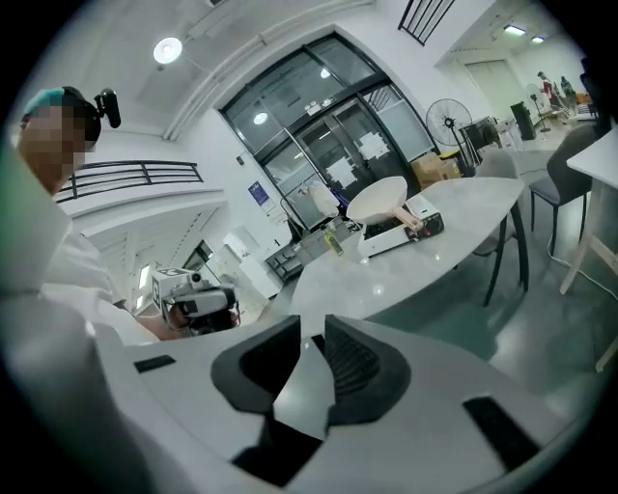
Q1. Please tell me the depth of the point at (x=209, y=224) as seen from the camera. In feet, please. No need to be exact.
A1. 11 feet

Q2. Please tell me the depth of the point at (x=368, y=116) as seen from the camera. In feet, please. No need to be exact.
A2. 7 feet

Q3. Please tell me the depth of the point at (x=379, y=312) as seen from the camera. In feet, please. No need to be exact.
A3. 1 foot

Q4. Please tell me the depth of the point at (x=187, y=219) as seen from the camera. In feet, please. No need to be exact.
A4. 9 feet

